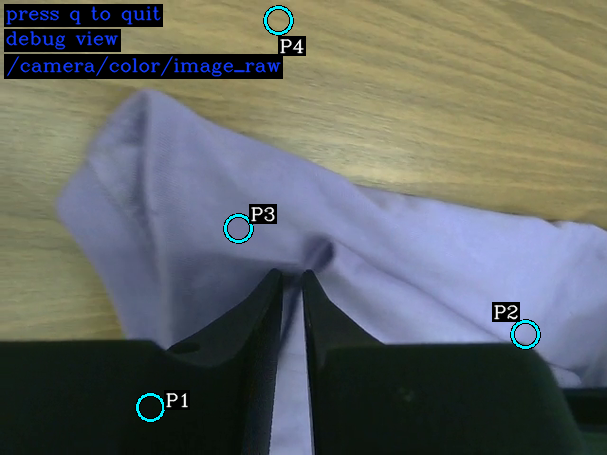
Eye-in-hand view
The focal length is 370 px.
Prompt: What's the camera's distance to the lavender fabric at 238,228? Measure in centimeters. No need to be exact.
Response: 14 centimeters

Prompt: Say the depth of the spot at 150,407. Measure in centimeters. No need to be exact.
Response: 4 centimeters

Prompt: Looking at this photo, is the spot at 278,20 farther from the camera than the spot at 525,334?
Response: no

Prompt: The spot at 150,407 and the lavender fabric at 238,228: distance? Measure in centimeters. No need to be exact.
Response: 10 centimeters

